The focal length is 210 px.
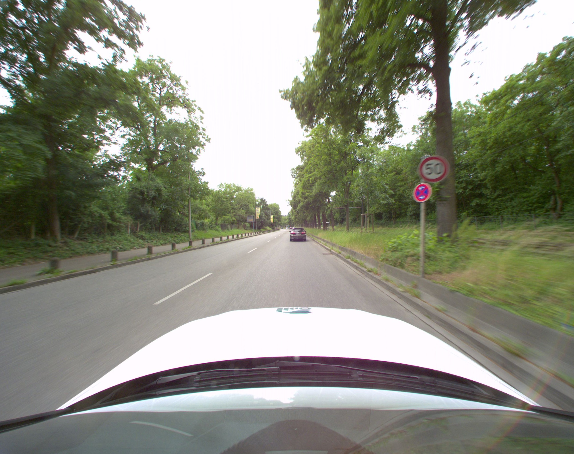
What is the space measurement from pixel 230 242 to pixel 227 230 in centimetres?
1835

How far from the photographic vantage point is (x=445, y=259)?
16.9 ft

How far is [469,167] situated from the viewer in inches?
876

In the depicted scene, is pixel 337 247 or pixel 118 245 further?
pixel 118 245

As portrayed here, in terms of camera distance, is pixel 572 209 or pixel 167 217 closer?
pixel 572 209

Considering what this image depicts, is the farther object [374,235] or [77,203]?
[77,203]

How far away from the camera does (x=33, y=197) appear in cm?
1103

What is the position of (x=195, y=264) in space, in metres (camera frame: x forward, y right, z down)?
(9.02, -4.02, 1.62)

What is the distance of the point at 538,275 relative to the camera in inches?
149

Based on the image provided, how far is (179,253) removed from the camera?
14.2 m

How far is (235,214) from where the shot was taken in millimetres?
53595

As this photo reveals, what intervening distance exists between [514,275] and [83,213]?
20026 mm

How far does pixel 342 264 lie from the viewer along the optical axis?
8.61 metres

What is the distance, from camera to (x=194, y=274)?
281 inches

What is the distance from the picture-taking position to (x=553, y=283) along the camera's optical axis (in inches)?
139

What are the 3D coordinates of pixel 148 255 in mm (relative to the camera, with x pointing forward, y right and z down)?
(12295, -8134, 1663)

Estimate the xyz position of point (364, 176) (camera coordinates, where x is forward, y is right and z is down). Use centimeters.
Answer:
(1437, 492, -325)

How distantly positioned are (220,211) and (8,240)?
39.9 metres

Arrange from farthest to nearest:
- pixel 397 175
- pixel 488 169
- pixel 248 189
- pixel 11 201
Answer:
pixel 248 189
pixel 397 175
pixel 488 169
pixel 11 201

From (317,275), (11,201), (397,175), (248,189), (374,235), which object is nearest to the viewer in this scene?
(317,275)

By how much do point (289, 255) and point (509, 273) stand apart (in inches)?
339

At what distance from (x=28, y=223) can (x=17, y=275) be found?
255 inches

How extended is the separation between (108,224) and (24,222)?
4.65 m
